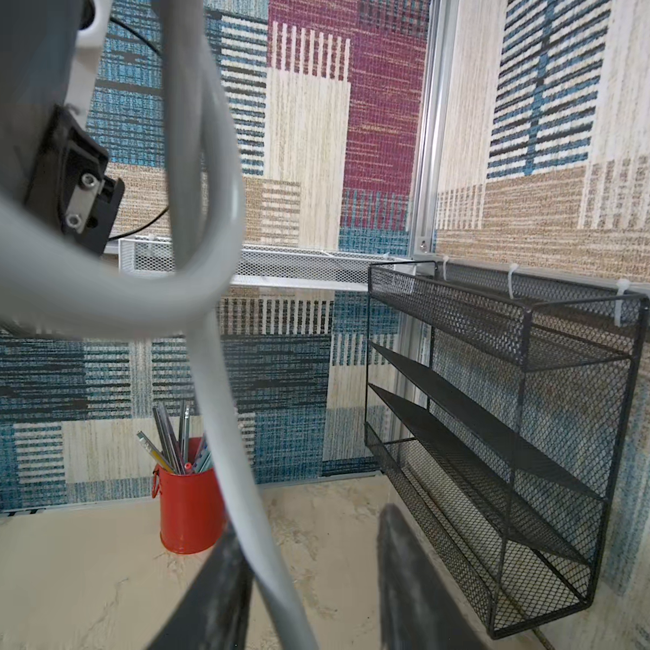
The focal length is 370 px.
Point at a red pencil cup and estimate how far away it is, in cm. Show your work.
Pixel: (192, 518)
Edges: (182, 474), (198, 551)
Size in pixels = sqrt((198 - 182)^2 + (551 - 474)^2) = 79 px
Real size: about 11.2 cm
Distance = focal length * real size / size in pixels = 370 * 11.2 / 79 = 52.5 cm
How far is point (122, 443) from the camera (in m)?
0.654
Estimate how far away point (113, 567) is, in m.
0.482
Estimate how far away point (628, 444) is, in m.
0.359
